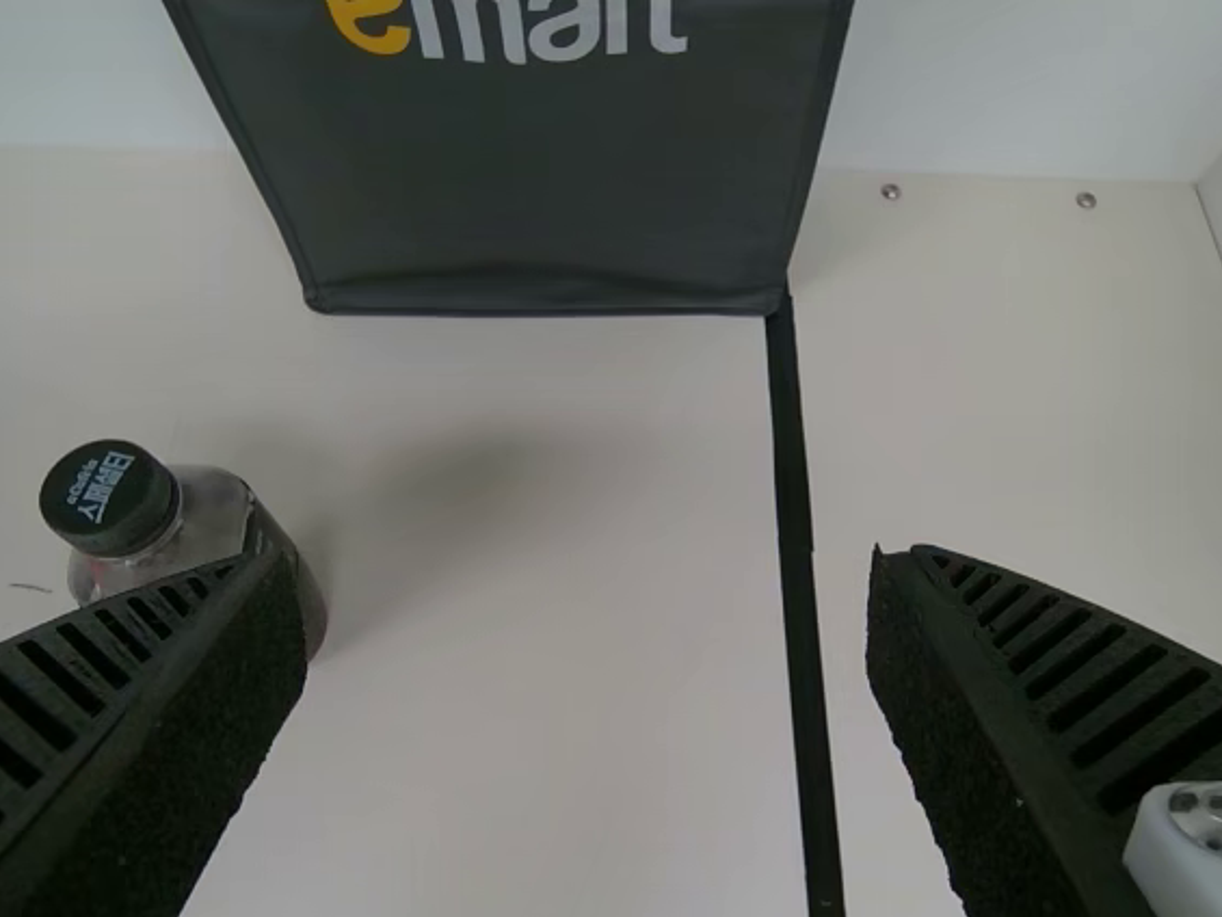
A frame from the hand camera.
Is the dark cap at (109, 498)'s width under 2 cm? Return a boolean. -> False
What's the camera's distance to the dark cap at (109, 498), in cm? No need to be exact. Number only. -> 29
